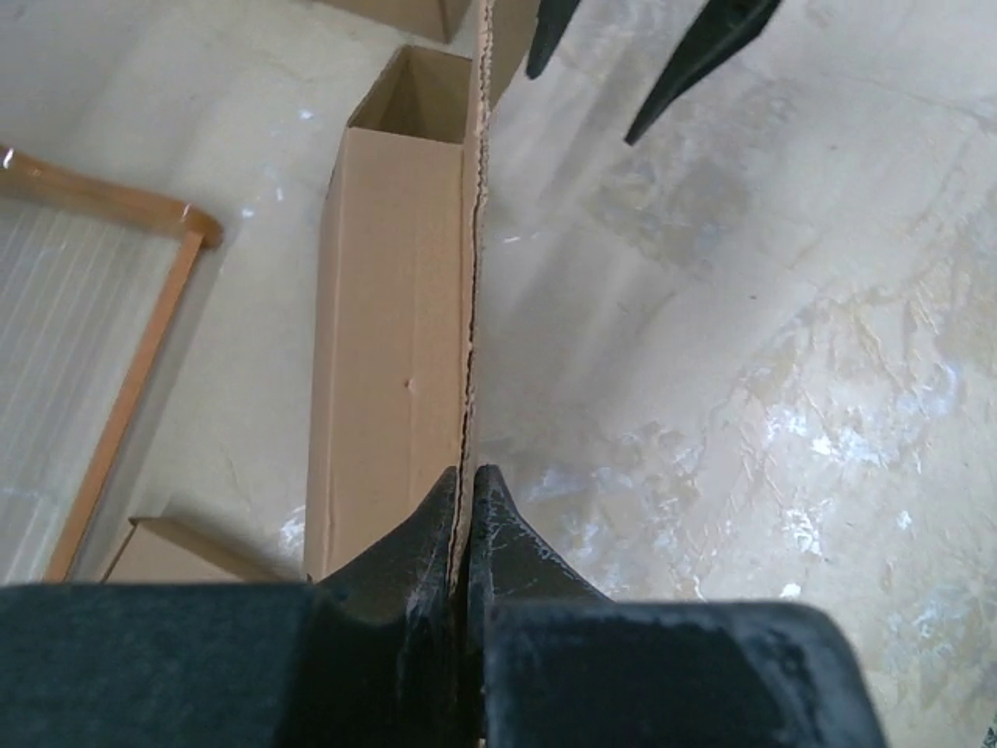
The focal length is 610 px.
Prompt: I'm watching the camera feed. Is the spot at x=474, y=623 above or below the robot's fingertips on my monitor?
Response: below

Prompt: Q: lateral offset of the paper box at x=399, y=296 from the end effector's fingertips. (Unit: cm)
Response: 3.2 left

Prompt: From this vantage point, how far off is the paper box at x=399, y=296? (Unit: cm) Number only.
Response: 23.5

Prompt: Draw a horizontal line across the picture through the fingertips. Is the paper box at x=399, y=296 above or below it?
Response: above

